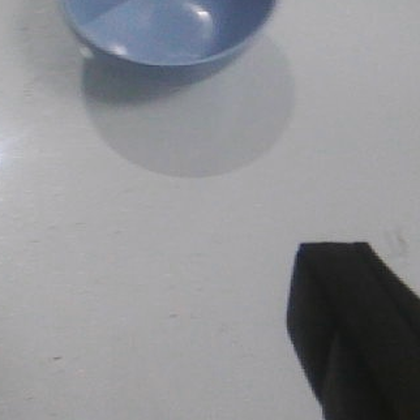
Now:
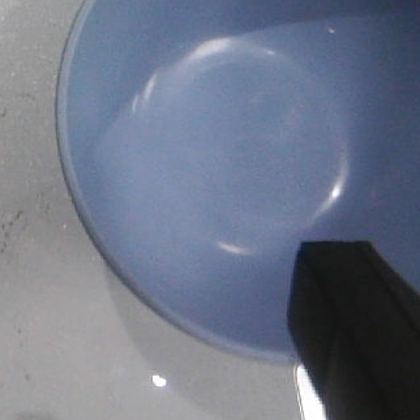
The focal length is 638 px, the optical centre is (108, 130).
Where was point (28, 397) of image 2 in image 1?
[42, 160]
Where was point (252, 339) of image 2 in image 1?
[149, 65]
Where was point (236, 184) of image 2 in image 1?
[153, 56]
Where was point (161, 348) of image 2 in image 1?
[117, 133]
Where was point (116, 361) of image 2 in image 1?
[92, 141]
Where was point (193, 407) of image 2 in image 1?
[137, 159]
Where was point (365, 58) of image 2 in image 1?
out of view
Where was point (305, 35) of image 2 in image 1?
out of view
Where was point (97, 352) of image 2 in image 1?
[80, 137]
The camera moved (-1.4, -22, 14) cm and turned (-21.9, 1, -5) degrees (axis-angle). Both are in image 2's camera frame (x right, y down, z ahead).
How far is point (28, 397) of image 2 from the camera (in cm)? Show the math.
In image 1: (42, 160)
Lens distortion: small
With the camera's turn undone = (42, 160) rotated by (21.9, -1, 5) degrees = (35, -99)
Shift in y = -99 - 397 = -496 px
Pixels from centre = -99 - 130 = -229 px
Depth = (focal length × move down - pixels from centre × move ahead) / shift = (638 × (-22) - (-229) × 14) / (-496) = (-14036 - (-3206)) / (-496) = -10830 / (-496) = 21.8 cm
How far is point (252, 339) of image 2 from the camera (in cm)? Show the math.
In image 1: (149, 65)
Lens distortion: small
With the camera's turn undone = (149, 65) rotated by (21.9, -1, 5) degrees = (160, -201)
Shift in y = -201 - 339 = -540 px
Pixels from centre = -201 - 130 = -331 px
Depth = (focal length × move down - pixels from centre × move ahead) / shift = (638 × (-22) - (-331) × 14) / (-540) = (-14036 - (-4634)) / (-540) = -9402 / (-540) = 17.4 cm
